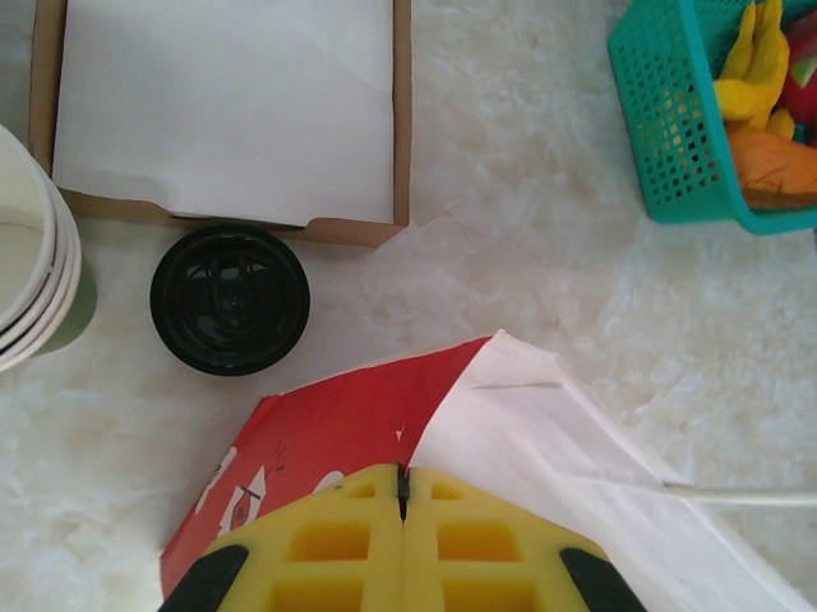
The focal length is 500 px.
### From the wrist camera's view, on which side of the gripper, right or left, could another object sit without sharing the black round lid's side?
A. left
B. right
B

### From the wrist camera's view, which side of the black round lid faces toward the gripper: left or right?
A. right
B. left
A

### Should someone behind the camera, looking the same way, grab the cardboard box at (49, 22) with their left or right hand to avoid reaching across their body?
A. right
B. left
B

